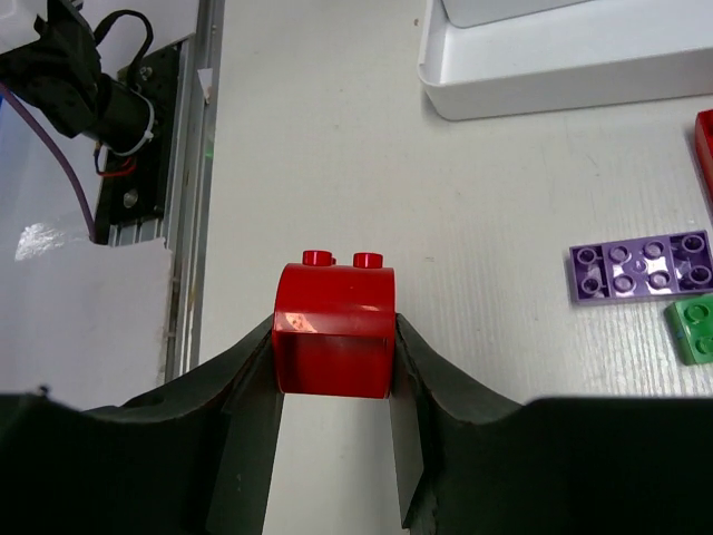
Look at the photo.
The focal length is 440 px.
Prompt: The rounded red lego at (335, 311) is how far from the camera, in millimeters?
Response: Approximately 116 mm

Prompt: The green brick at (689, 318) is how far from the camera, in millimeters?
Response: Approximately 211 mm

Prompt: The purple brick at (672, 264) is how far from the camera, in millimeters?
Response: Approximately 220 mm

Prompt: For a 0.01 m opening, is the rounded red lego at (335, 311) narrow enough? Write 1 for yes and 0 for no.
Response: 0

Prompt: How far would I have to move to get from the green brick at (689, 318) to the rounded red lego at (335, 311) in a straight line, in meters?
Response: Approximately 0.194 m

